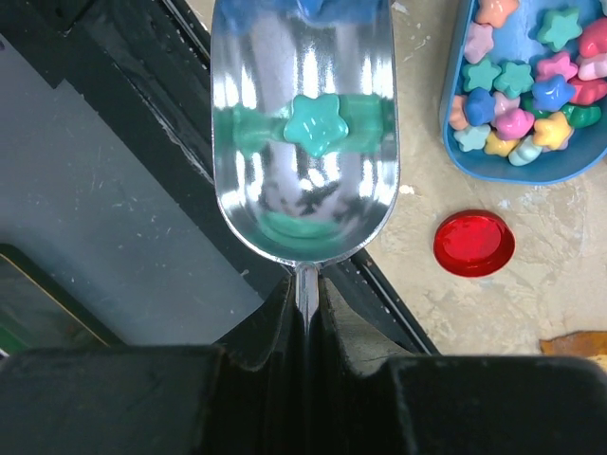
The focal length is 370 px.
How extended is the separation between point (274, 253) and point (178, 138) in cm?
24.3

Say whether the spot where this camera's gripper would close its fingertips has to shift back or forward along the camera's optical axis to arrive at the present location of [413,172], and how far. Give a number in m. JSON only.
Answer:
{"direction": "forward", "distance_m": 0.154}

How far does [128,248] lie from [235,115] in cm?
33.9

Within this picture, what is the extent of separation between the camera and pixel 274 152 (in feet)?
0.39

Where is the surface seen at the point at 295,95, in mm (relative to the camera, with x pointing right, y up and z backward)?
(-5, 43, -115)

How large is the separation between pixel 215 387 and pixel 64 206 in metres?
0.43

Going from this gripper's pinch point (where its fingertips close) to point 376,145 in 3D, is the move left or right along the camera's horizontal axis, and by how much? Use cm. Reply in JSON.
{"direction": "right", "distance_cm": 2.2}

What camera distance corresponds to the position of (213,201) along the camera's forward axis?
1.141 ft

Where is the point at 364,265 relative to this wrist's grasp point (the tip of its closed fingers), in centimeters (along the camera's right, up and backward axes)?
(5.4, -1.4, -21.5)

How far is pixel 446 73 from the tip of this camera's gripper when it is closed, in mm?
192

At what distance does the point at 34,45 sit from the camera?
29.9cm

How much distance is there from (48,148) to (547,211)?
0.45 m

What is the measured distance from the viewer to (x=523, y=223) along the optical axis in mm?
308

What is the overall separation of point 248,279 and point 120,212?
14.6 centimetres

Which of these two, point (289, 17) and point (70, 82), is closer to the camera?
point (289, 17)

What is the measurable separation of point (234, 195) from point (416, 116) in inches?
8.09

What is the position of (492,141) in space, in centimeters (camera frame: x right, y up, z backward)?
(12.8, 6.5, -26.0)

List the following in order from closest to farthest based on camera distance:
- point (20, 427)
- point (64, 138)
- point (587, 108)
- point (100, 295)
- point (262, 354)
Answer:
1. point (20, 427)
2. point (262, 354)
3. point (587, 108)
4. point (64, 138)
5. point (100, 295)

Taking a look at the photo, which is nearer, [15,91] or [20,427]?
[20,427]

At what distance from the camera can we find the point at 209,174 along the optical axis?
334 mm

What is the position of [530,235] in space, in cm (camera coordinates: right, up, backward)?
(18.6, -0.2, -31.3)

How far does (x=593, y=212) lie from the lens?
292mm

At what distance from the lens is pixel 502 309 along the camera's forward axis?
1.186 feet

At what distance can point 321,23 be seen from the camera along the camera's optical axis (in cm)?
11.2

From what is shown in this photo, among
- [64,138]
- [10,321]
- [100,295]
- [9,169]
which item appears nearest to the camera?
[64,138]

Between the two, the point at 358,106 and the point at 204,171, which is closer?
the point at 358,106

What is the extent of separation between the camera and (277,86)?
0.12 metres
